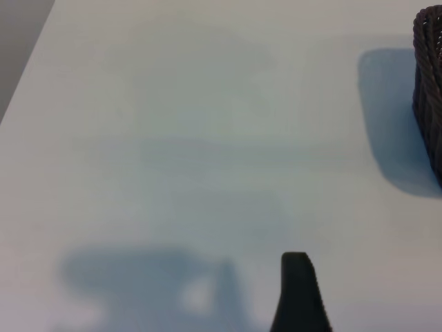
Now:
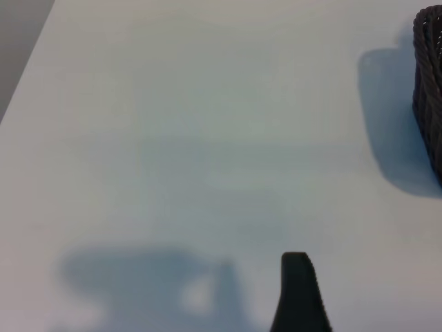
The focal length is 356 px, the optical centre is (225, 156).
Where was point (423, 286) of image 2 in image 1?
[422, 287]
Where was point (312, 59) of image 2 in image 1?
[312, 59]
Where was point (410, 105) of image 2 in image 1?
[410, 105]
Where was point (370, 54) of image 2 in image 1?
[370, 54]
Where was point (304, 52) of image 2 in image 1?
[304, 52]
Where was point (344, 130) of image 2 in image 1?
[344, 130]
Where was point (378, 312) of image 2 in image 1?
[377, 313]
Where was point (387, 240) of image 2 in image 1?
[386, 240]
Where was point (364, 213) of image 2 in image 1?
[364, 213]
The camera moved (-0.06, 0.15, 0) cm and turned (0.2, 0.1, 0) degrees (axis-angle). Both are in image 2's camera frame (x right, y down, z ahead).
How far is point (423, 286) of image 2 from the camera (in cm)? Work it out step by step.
In image 1: (422, 287)
Lens distortion: small
With the camera's turn undone = (422, 287) rotated by (-0.2, -0.1, 0) degrees = (421, 288)
Parallax in x = 421 - 423 = -2 px, too small to triangulate
Depth by eye ~ 26.7 cm
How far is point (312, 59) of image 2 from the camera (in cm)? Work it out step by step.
In image 1: (312, 59)
Lens distortion: small
With the camera's turn undone = (312, 59) rotated by (-0.2, -0.1, 0) degrees = (311, 60)
Parallax in x = 311 - 312 = -1 px, too small to triangulate
Depth by eye ~ 40.5 cm
